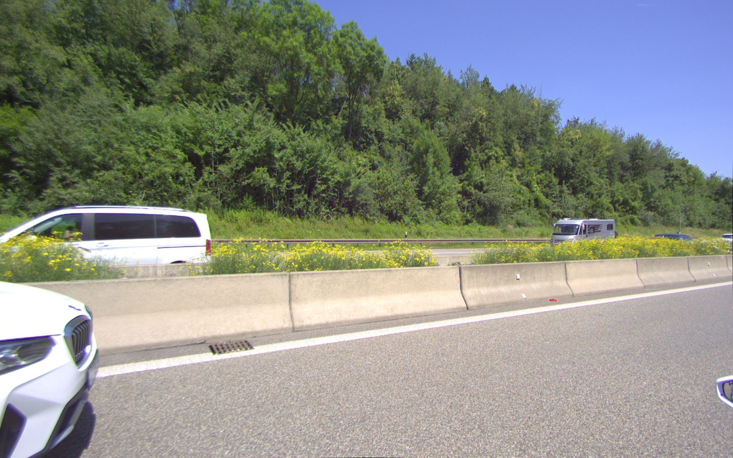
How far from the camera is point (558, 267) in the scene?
923cm

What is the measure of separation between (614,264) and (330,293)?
879cm

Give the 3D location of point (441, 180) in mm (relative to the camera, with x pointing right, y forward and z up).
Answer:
(9064, 47491, 6268)

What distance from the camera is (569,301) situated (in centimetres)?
811

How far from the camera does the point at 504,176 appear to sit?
54.6 meters

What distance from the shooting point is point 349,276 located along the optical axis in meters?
6.21

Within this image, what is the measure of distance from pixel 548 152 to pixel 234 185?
50532mm

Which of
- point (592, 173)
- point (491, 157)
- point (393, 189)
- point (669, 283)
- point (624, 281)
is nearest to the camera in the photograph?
point (624, 281)

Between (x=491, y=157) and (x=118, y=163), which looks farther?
(x=491, y=157)

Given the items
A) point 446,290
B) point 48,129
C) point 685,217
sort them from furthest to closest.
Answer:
point 685,217
point 48,129
point 446,290

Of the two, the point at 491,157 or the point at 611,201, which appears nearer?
the point at 491,157

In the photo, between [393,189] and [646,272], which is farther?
[393,189]

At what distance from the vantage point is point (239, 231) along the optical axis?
9347 mm

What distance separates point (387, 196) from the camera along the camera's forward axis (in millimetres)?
39368

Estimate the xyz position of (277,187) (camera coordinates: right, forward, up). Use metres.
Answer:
(-8.52, 35.04, 3.96)

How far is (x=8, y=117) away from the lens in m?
25.4

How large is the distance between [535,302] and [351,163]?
1182 inches

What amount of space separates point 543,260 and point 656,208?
279 feet

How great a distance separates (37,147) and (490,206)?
42233mm

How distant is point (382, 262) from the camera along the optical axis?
681 centimetres

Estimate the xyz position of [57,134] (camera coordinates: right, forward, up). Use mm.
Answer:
(-20207, 24356, 6057)

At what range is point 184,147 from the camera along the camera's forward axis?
30.8 meters

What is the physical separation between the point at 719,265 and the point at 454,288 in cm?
1377
